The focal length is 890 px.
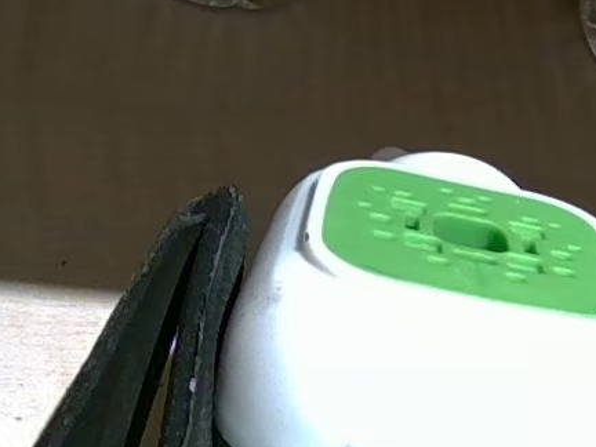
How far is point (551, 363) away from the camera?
0.274 ft

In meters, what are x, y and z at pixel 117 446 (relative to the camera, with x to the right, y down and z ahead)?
(-0.017, 0.021, 0.084)

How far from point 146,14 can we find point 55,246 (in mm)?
71

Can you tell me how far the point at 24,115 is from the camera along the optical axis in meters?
0.190

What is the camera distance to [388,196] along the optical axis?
0.333 feet

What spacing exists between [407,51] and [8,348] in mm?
140

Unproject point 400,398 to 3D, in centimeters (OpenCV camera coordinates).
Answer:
(1.0, 1.6, 8.2)

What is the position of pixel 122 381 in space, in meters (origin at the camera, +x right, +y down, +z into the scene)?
(-0.018, 0.016, 0.090)

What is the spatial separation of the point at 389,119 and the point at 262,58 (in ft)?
0.118

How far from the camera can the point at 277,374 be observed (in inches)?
3.32

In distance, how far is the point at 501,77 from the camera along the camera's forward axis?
0.851 feet

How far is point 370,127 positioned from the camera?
0.746 ft

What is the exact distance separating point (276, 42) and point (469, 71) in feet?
0.197

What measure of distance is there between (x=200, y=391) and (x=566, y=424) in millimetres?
36

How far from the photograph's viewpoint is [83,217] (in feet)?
0.594

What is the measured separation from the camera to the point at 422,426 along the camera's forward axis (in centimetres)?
8.1

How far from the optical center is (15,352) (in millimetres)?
160
